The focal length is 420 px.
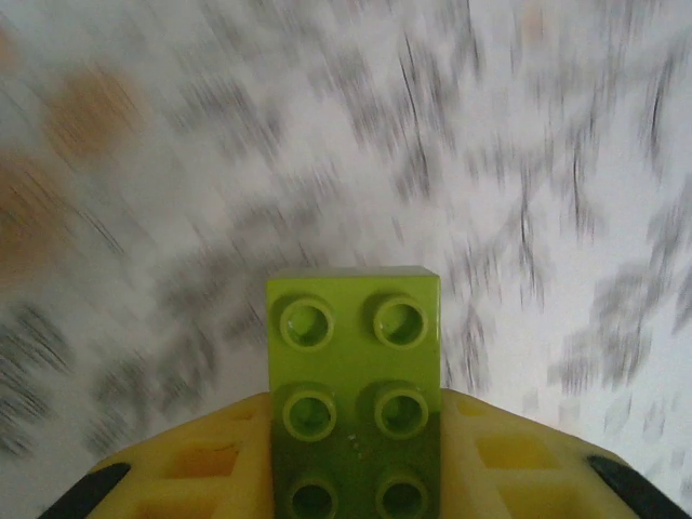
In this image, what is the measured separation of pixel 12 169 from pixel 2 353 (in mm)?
54

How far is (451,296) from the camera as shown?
4.93 inches

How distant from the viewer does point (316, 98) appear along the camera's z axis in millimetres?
129

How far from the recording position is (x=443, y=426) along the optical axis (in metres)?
0.074

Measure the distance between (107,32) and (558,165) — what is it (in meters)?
0.145

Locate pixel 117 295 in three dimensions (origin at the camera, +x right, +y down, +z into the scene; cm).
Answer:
(-6.8, 1.0, 12.2)

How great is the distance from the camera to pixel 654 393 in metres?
0.125

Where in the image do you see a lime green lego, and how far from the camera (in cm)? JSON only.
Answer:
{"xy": [355, 357], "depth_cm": 7.8}

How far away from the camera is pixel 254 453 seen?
0.067 m

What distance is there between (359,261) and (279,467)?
0.065 meters

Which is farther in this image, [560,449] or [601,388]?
[601,388]

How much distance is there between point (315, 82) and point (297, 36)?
16mm

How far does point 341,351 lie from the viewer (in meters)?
0.078

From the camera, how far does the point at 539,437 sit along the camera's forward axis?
69 mm

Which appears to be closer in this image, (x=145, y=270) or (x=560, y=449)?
(x=560, y=449)

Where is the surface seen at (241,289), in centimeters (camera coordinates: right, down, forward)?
(-3.2, 0.9, 12.4)

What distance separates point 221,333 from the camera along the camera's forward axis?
4.83 inches
